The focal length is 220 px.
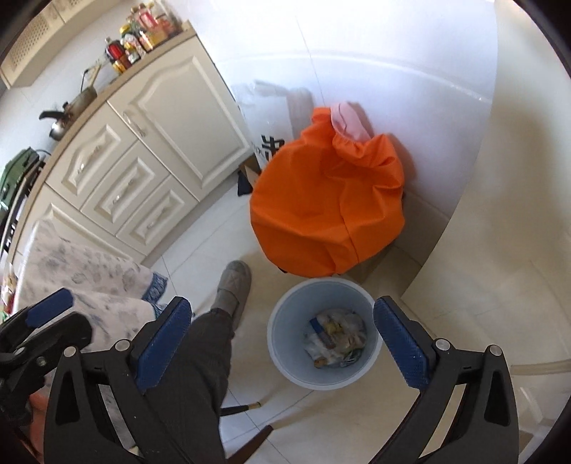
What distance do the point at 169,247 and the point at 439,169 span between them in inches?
45.98

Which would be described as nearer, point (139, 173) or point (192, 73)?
point (192, 73)

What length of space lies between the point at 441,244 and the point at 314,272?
0.908 ft

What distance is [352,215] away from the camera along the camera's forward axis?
1.340ft

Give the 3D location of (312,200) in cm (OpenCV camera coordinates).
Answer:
(6.7, -7.1, 45.5)

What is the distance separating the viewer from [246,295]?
79.1cm

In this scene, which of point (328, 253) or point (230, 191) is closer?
point (328, 253)

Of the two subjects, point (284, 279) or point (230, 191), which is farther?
point (230, 191)

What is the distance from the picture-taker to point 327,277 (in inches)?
18.62

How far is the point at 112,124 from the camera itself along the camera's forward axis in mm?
551

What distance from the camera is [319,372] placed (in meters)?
0.490

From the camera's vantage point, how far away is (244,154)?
1026 millimetres

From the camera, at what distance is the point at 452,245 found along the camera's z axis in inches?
9.90

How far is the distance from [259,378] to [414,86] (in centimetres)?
86.5

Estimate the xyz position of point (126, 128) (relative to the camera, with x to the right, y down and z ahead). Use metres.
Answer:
(-0.569, -0.394, 0.600)

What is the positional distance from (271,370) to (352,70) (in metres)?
0.842

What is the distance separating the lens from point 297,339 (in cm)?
56.6

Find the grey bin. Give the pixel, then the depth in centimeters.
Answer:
(323, 334), 59.1 centimeters
